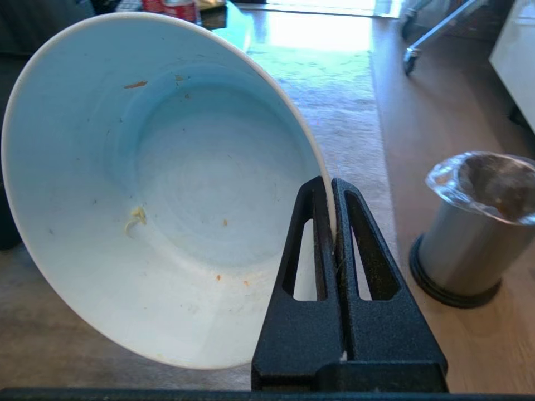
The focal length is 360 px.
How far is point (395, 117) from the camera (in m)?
1.41
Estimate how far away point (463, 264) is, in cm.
79.3
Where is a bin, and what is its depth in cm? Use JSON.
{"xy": [476, 244], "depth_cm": 73.3}
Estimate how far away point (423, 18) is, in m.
1.93
